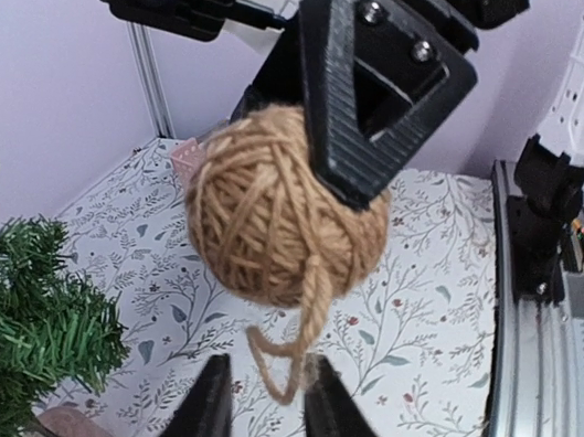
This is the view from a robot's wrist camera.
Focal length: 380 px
Is the pale wooden round at (80,433) located right or left of the gripper in the camera view?
Left

I'm trying to figure out the layout here. Is the pale wooden round at (80,433) on the left or the right of the brown twine ball at (282,244) in the photo?
Left

hey, quick one: if someone slid the pale wooden round at (80,433) over to the brown twine ball at (282,244), would it be getting closer to the camera or farther from it?
Closer

To reach the brown twine ball at (282,244), which vertical direction in the picture must the pale wooden round at (80,433) travel?
Up

